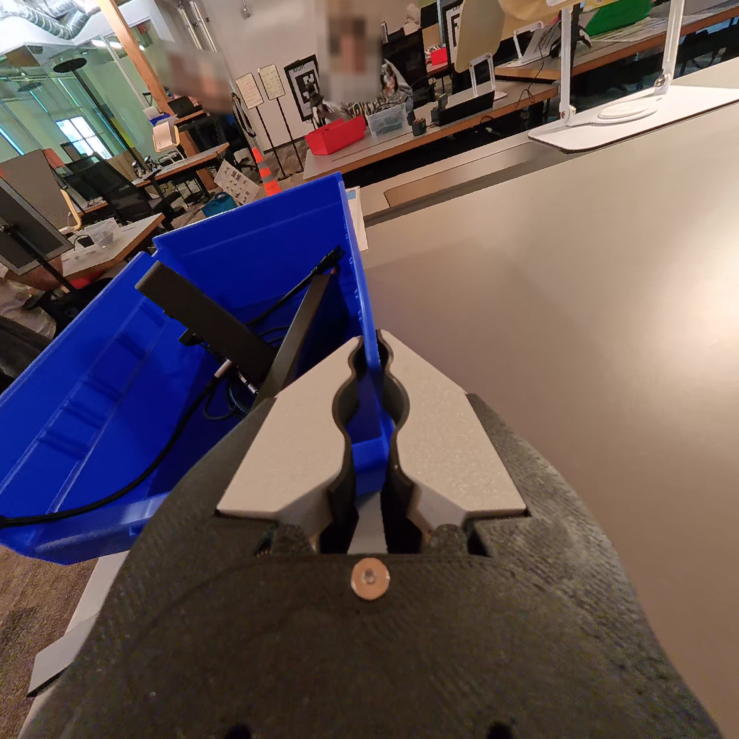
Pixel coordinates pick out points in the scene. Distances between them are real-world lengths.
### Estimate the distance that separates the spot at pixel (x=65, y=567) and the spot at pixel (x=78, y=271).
Around 1.401 m

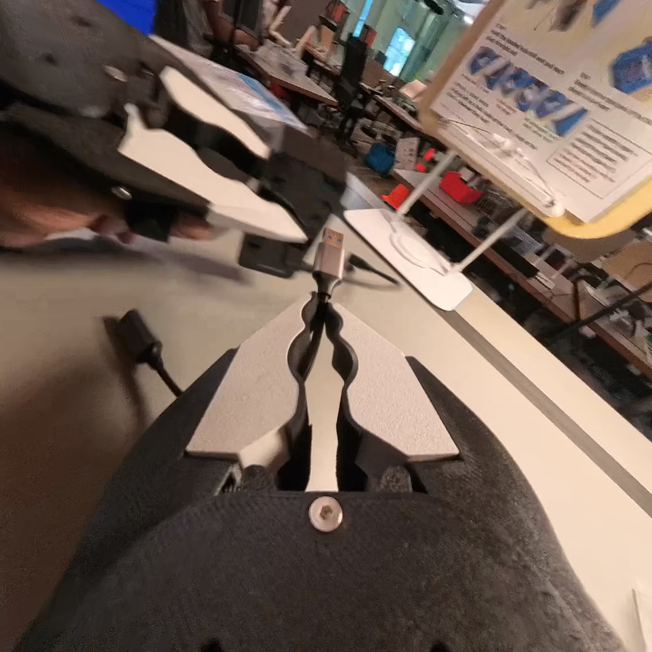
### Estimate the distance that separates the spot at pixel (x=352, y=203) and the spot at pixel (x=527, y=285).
Around 1.254 m

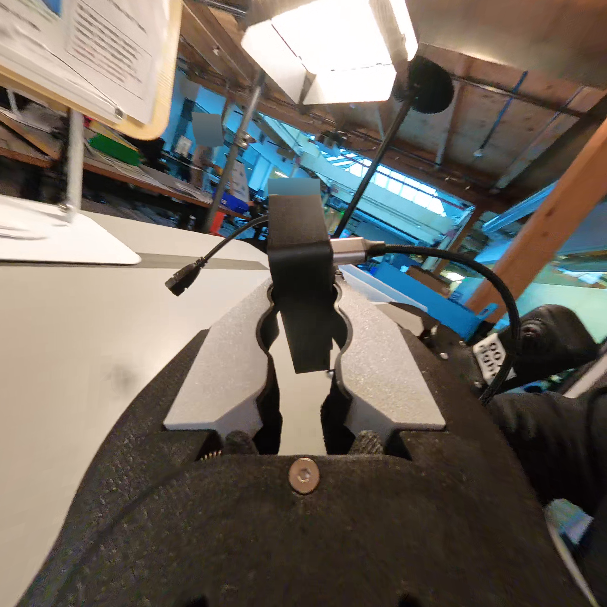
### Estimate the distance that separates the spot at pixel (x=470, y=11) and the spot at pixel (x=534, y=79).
Around 1.881 m

